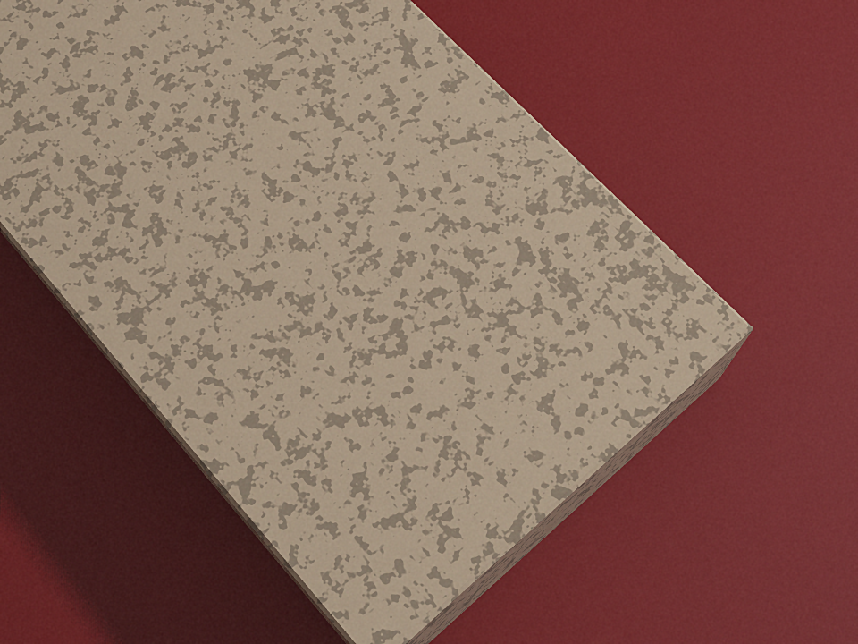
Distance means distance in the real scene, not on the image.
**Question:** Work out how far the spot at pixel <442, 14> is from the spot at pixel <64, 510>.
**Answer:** ~14.8 centimetres.

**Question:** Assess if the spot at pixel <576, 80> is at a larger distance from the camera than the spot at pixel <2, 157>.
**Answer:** Yes.

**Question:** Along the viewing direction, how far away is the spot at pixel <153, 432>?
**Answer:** ~27.1 centimetres.

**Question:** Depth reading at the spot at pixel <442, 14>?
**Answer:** ~30.8 centimetres.

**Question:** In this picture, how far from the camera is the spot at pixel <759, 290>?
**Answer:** ~28.2 centimetres.

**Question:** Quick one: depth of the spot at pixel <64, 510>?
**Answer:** ~26.5 centimetres.

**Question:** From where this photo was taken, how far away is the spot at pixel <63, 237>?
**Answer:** ~25.1 centimetres.

